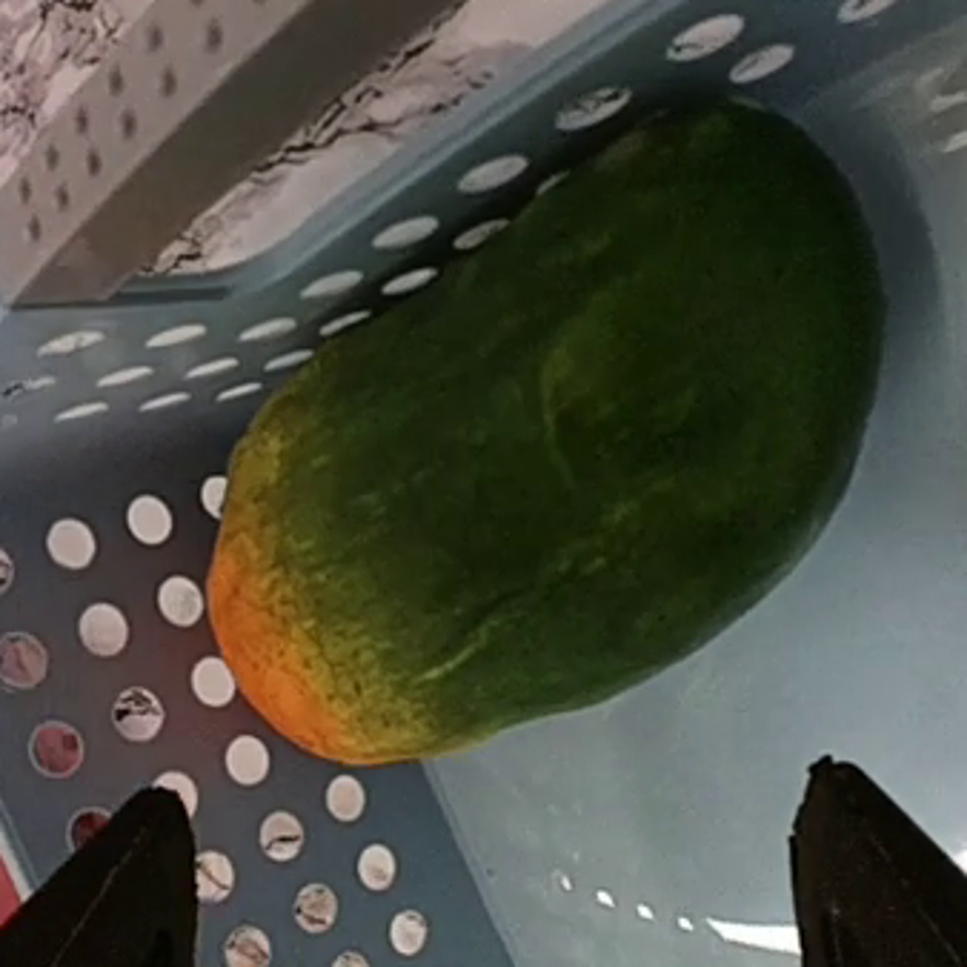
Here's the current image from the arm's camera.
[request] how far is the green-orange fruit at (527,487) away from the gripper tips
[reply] approx 38 mm
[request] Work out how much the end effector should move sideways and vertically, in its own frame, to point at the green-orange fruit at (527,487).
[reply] right: 4 mm and up: 32 mm
